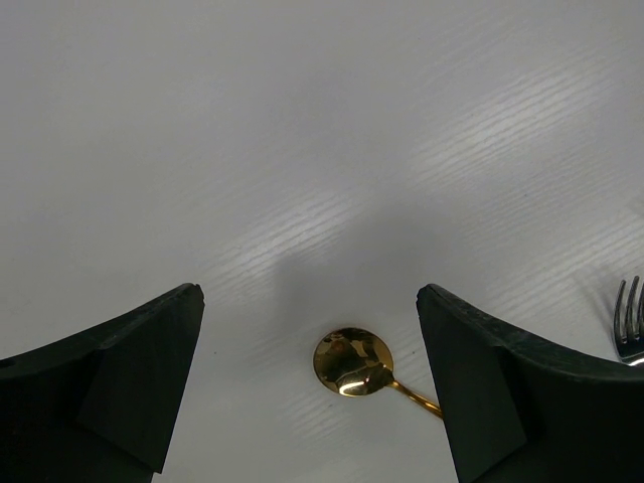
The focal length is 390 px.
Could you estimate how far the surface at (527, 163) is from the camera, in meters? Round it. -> 0.22m
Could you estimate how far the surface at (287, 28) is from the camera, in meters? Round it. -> 0.23m
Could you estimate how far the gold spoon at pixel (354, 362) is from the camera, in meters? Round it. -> 0.20m
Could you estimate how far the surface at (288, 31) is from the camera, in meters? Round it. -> 0.23m
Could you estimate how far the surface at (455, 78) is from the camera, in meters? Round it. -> 0.22m
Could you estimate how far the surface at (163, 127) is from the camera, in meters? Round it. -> 0.23m
